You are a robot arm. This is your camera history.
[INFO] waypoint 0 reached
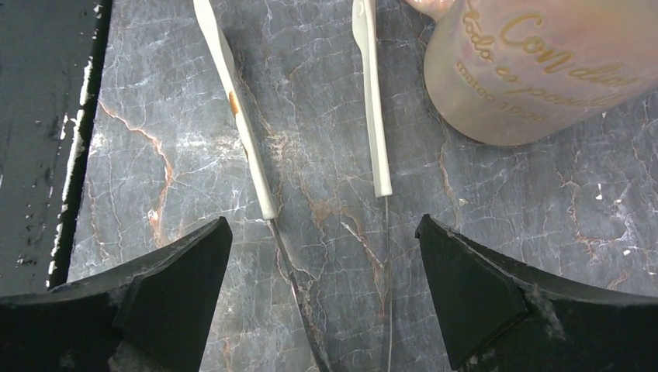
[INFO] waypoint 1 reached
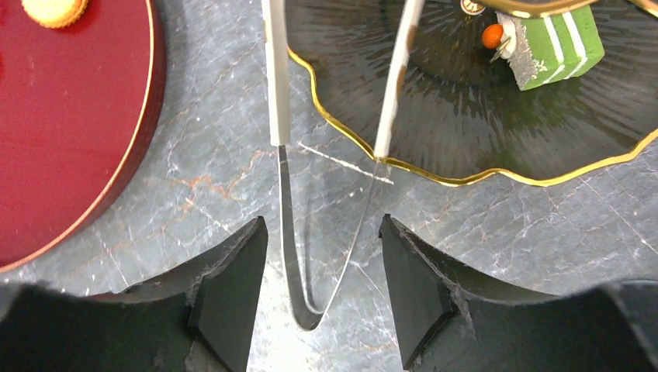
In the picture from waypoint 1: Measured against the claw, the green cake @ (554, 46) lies right.
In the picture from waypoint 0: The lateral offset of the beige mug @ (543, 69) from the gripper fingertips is 0.073 metres to the right.
